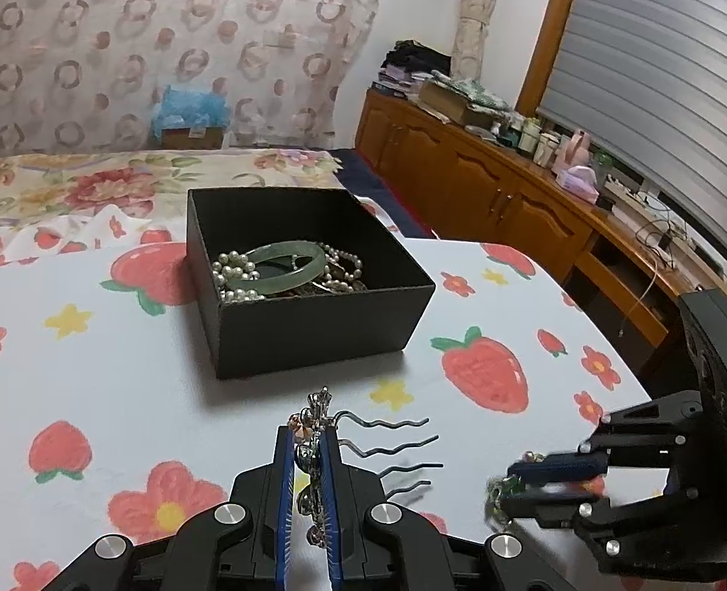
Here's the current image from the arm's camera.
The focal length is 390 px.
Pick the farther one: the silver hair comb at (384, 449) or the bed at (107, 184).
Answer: The bed
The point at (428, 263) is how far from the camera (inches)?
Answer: 14.6 in
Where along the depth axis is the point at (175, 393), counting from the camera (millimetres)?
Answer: 182 mm
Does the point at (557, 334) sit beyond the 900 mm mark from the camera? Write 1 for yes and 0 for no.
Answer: 0
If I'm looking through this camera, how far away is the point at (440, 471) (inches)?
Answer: 7.7 in
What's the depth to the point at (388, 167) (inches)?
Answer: 80.3 in
